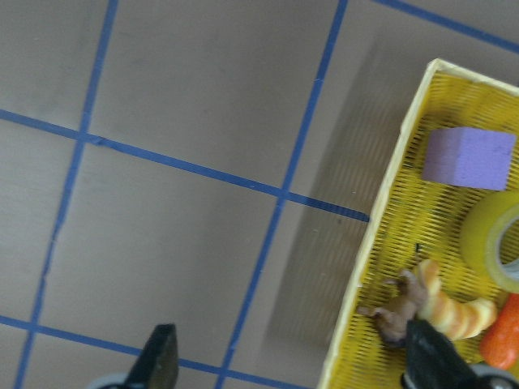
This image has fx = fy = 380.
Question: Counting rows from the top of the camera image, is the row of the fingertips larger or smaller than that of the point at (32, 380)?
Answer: The row number is smaller for the fingertips.

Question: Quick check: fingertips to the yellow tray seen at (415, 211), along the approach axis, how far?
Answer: Around 300 mm to go.

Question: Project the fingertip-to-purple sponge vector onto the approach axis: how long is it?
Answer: Looks like 231 mm.

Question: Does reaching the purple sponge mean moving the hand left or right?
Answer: Going by the photo, right.

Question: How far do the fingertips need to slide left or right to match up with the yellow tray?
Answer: 172 mm to the right.

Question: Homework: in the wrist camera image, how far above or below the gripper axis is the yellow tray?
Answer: 8 mm up.

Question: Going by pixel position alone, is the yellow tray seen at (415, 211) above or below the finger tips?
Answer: In the 2D image, the yellow tray seen at (415, 211) is above the finger tips.

